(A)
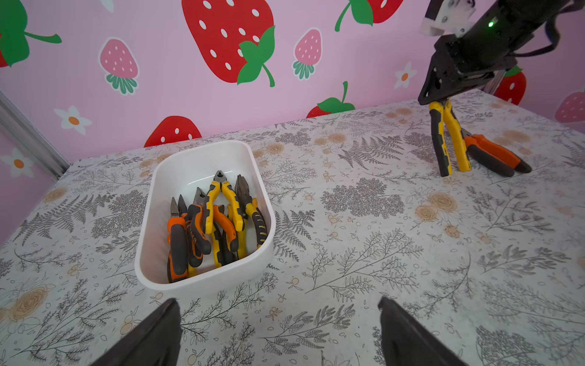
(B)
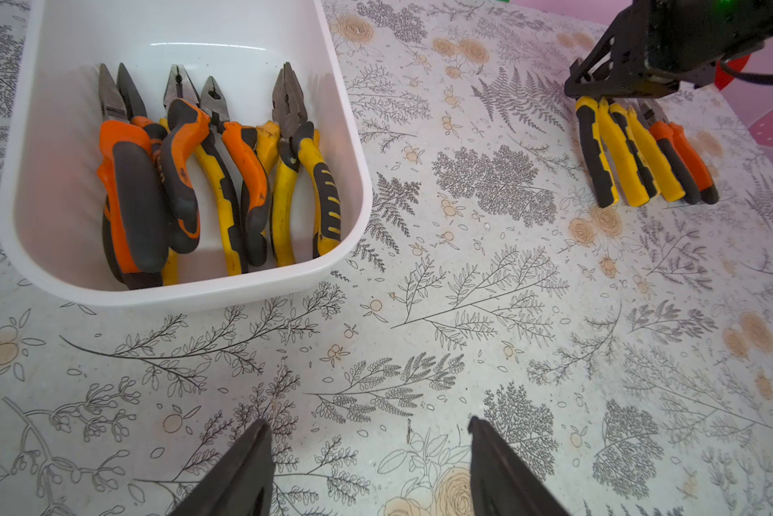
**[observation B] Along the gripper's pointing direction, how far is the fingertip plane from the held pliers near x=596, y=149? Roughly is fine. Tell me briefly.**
Roughly 26cm.

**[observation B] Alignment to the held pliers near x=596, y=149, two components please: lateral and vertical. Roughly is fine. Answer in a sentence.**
Shift 22cm right and 5cm up.

